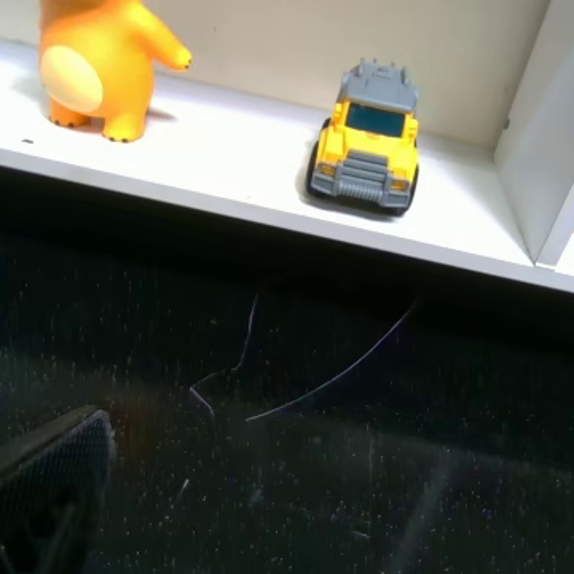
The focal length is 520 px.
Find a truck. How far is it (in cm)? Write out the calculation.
Pixel: (362, 166)
Edges: (324, 124), (417, 145)
Apparent span = √((417 − 324)² + (145 − 124)²) = 95 px
True span ≈ 5.3 cm
Depth = focal length × true span / apparent span = 520 × 5.3 / 95 = 29.0 cm
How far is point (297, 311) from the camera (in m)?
0.364
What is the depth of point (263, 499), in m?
0.244
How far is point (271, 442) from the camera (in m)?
0.271
